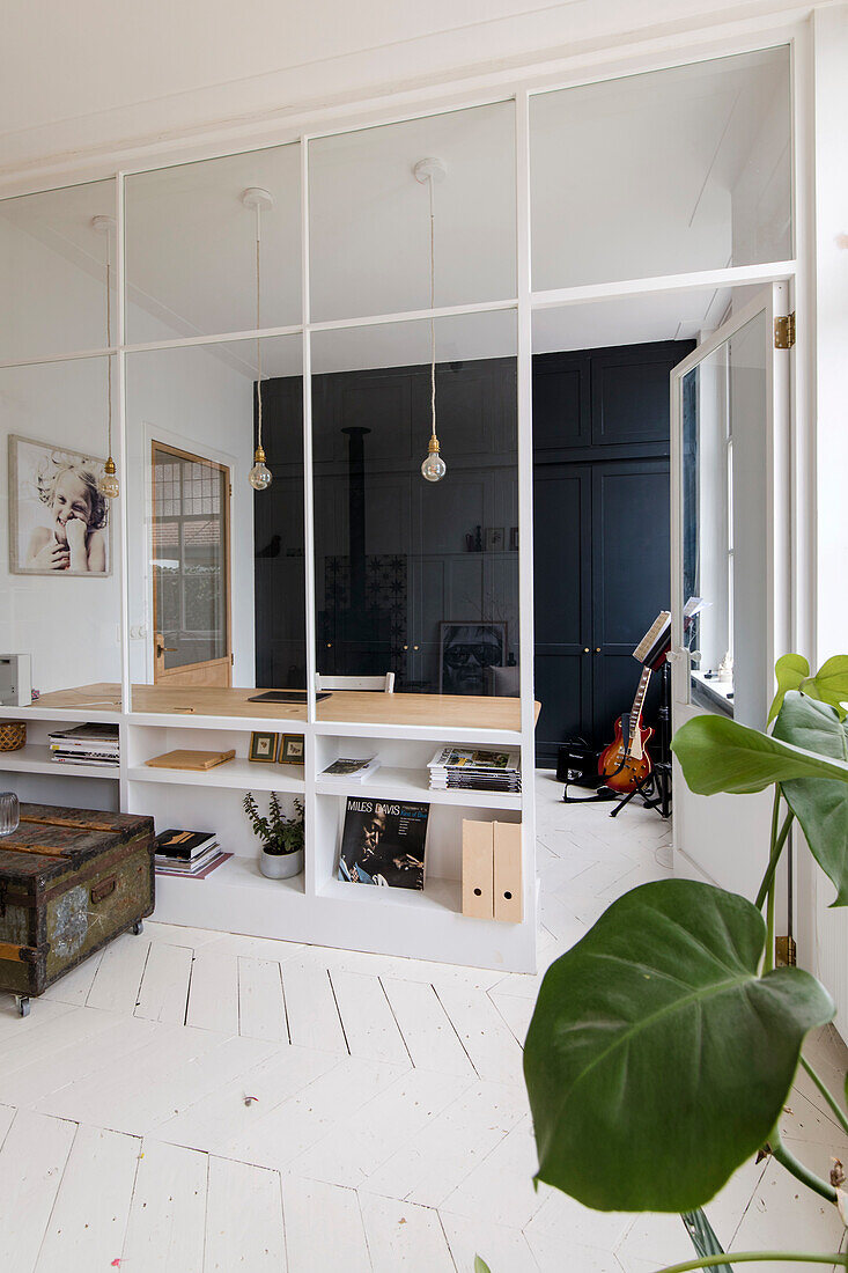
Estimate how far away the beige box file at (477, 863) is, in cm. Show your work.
Endpoints: (477, 820), (477, 919)
Actual size ≈ 31.6 cm
Apparent size = 919 - 820 = 99 px
Focal length ≈ 670 px
Depth = focal length * actual size / apparent size = 670 * 31.6 / 99 = 213.9 cm
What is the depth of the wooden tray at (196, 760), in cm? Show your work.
Endpoints: (146, 760), (231, 760)
Actual size ≈ 32.5 cm
Apparent size = 231 - 146 = 85 px
Depth = focal length * actual size / apparent size = 670 * 32.5 / 85 = 256.2 cm
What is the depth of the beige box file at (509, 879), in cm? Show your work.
Endpoints: (508, 822), (507, 922)
Actual size ≈ 31.8 cm
Apparent size = sqrt((508 - 507)^2 + (922 - 822)^2) = 100 px
Depth = focal length * actual size / apparent size = 670 * 31.8 / 100 = 213.1 cm
